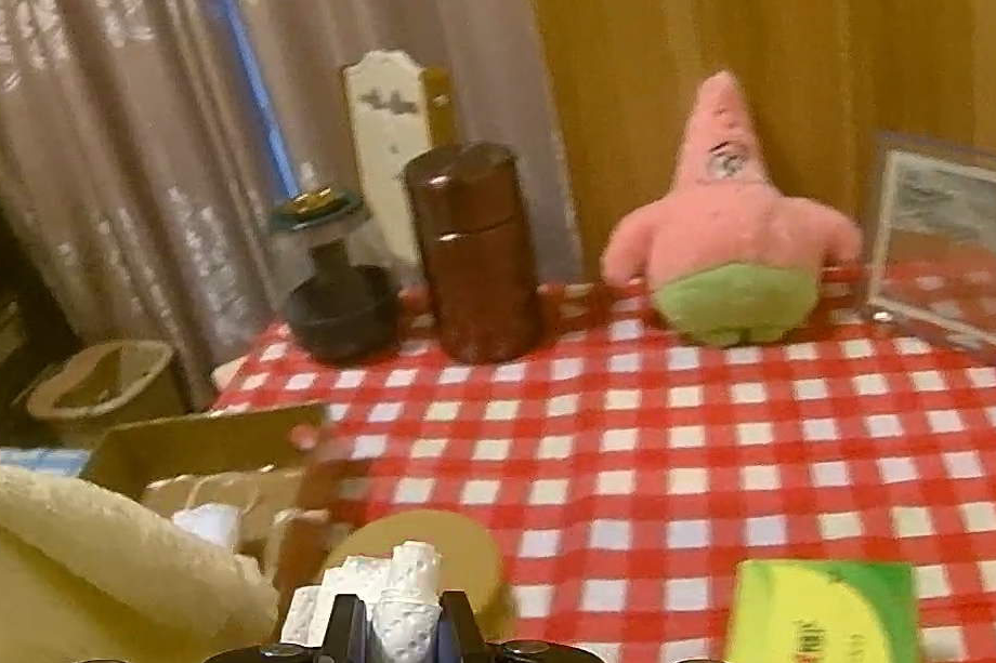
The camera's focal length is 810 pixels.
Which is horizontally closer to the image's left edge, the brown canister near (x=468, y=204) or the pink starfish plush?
the brown canister
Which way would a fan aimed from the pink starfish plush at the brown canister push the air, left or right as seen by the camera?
left
